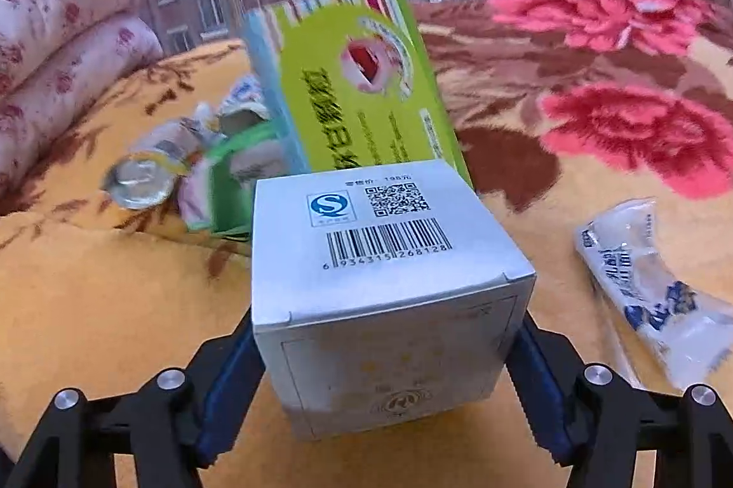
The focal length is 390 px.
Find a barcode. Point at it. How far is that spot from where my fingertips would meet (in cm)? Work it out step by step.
Where the fingertips would meet: pixel (389, 311), depth ≈ 12.9 cm
Barcode: pixel (398, 239), depth ≈ 9.0 cm
Ahead = object depth − fingertip depth = 9.0 − 12.9 = -3.9 cm
Right of the fingertips ≈ 0.2 cm
Down from the fingertips ≈ -2.8 cm
Total distance = √(ahead² + right² + down²) = √((-3.9)² + 0.2² + (-2.8)²) = 4.8 cm
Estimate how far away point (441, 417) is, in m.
0.121
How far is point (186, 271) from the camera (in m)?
0.198
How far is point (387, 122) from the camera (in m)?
0.186
